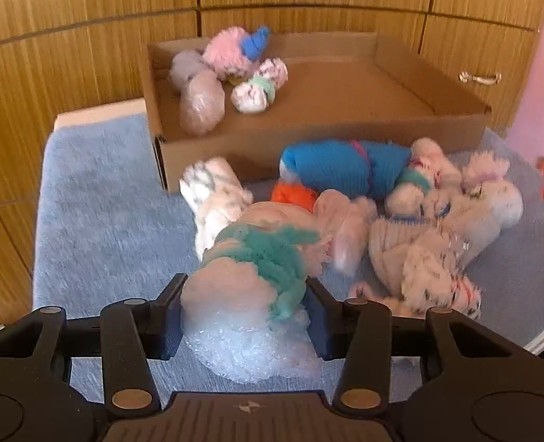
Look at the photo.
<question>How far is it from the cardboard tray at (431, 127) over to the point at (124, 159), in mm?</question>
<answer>Approx. 260mm.</answer>
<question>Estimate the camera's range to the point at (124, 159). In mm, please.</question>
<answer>Approx. 301mm.</answer>
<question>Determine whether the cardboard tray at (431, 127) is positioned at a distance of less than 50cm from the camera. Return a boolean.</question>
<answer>True</answer>
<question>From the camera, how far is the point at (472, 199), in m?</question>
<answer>Approx. 0.227m.</answer>
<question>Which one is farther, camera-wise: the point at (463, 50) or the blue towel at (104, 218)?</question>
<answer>The point at (463, 50).</answer>
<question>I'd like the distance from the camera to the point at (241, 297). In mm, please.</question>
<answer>Approx. 121mm.</answer>
